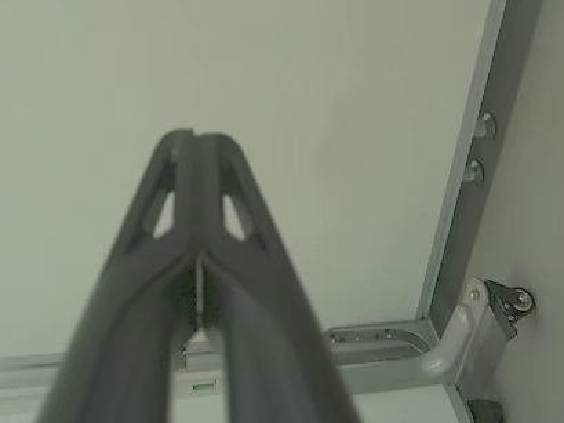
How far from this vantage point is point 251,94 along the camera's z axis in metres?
0.85

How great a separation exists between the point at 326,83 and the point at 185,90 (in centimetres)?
17.8

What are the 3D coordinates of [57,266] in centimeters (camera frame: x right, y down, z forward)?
(-32.9, 8.3, 98.3)

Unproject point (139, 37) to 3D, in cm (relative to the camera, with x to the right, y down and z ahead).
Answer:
(-16.6, -20.3, 76.6)

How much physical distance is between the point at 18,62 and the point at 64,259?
1.089ft

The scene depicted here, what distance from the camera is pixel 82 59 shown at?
0.77m

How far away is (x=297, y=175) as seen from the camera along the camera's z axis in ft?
3.12

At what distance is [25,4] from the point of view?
71.0cm

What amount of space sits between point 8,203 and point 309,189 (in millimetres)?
416

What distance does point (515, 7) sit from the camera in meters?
0.89

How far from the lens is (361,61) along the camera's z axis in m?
0.85

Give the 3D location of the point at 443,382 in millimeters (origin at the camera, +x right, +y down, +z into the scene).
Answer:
(229, 244, 1092)

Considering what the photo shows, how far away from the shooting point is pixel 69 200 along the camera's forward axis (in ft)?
2.98

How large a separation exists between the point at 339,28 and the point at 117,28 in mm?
267

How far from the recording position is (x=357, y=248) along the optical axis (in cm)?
107.1

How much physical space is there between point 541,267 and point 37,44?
70.0 cm

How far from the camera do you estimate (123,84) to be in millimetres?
805
